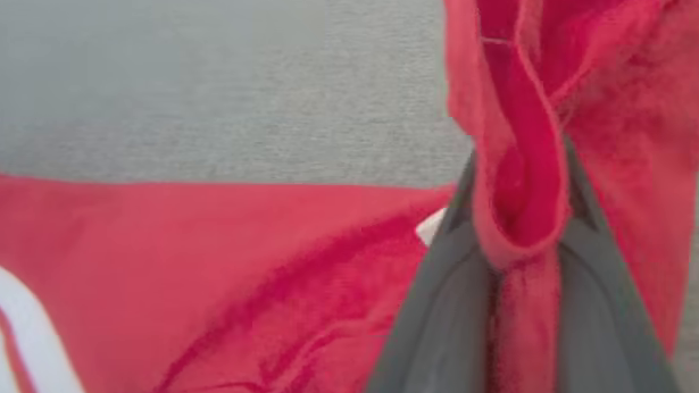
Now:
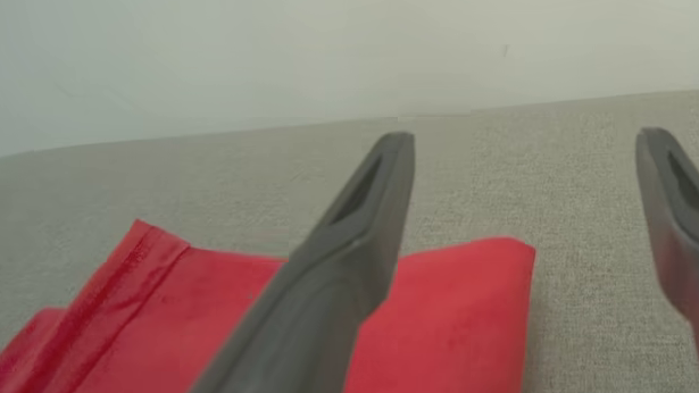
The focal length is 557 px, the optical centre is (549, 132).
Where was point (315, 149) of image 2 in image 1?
[138, 0]
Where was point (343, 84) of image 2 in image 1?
out of view
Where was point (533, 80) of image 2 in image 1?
out of view
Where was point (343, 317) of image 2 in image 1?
on the gripper
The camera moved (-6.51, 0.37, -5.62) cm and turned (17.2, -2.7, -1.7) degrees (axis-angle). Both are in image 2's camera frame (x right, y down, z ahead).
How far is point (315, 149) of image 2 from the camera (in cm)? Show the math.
Match in image 1: (138, 0)
Lens distortion: too large to triangulate
Depth by eye: about 42.9 cm
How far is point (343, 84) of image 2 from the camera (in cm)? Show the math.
Match in image 1: out of view, so can't triangulate
Depth by eye: about 64.6 cm
